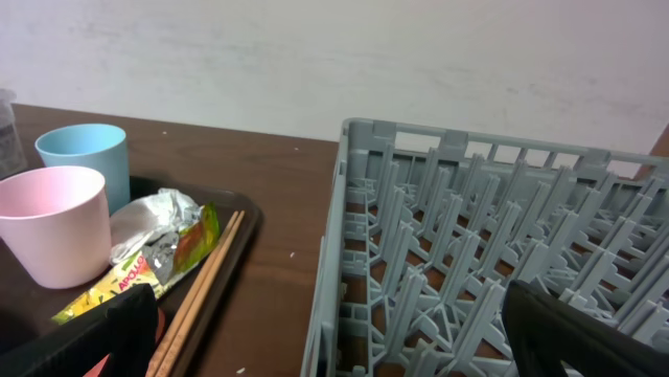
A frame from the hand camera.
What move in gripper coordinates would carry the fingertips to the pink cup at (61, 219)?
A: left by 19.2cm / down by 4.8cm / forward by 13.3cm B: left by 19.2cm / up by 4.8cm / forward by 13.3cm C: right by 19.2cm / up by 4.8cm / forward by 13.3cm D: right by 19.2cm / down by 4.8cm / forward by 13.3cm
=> A
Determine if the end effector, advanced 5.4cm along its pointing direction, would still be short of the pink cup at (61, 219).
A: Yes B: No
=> A
